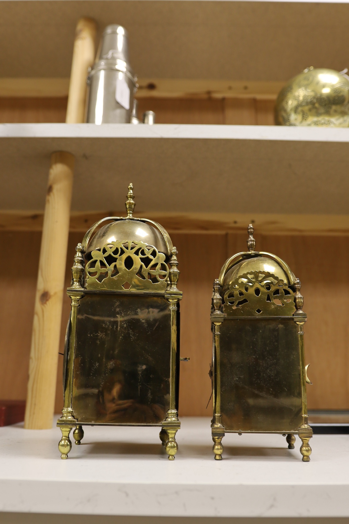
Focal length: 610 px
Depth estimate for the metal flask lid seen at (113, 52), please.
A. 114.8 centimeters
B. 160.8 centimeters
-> A. 114.8 centimeters
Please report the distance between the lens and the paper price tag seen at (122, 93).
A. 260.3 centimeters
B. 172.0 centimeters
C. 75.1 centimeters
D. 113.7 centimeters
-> D. 113.7 centimeters
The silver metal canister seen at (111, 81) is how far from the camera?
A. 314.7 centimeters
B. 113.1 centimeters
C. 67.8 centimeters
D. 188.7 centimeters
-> B. 113.1 centimeters
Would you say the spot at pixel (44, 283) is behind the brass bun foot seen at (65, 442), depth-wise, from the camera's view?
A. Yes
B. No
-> A. Yes
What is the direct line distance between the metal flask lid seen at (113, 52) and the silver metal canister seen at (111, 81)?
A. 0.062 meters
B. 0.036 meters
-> A. 0.062 meters
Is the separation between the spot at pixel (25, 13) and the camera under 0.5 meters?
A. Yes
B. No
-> B. No
